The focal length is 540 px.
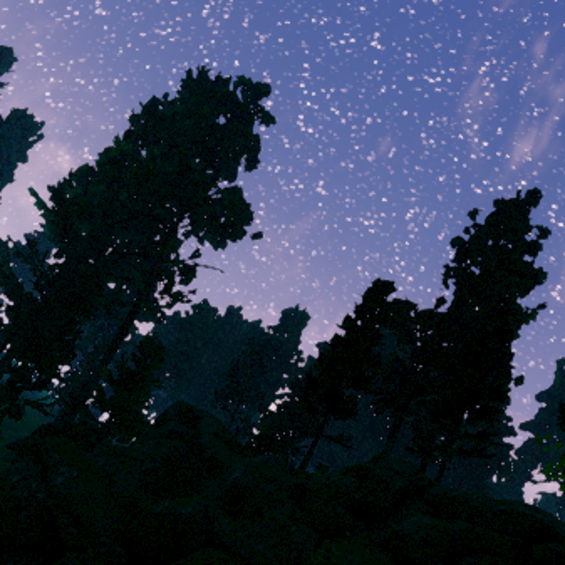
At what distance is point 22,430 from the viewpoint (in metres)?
69.8

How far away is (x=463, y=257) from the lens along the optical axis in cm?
6504

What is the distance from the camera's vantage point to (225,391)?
77.2m

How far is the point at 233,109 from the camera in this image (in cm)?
8185

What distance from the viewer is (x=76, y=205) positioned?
7716 centimetres

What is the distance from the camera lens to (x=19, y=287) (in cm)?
6378

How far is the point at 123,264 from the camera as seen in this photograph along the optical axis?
75056 millimetres

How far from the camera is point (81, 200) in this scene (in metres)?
70.8
